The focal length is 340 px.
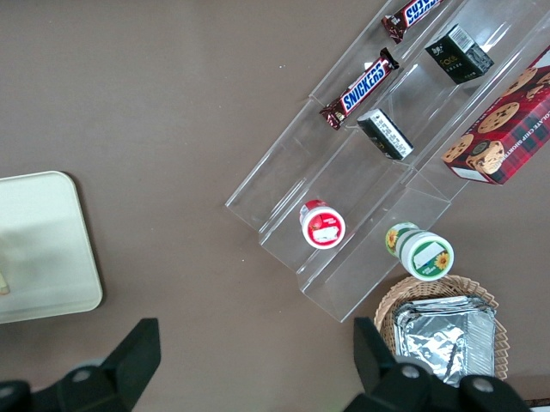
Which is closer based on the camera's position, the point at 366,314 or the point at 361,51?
the point at 361,51

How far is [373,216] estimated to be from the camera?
1.750 ft

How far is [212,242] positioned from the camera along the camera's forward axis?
60.8 cm

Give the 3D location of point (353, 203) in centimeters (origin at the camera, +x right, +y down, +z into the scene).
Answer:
(12.9, 0.1, 60.2)

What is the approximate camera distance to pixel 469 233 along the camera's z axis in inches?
24.40

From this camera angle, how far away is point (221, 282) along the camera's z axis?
2.037ft

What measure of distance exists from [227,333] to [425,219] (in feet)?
1.335

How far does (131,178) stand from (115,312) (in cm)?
25.0

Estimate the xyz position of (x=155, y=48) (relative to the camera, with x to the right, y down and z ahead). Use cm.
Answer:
(-20.0, -24.8, 54.7)

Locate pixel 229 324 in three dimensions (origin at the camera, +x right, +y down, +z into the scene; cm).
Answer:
(-9.5, 22.7, 63.6)

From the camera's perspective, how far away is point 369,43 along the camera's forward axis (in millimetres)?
552

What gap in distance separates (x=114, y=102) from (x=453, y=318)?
67.2cm

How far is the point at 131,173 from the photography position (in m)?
0.582

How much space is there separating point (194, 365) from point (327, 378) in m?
0.257

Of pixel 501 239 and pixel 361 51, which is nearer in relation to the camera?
pixel 361 51

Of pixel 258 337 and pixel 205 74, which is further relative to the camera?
pixel 258 337

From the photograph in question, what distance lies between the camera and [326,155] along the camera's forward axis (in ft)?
1.914

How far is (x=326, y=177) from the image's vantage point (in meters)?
0.589

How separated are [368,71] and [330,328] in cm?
45.5

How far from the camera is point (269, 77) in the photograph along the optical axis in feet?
1.841

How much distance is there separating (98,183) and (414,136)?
1.776 ft
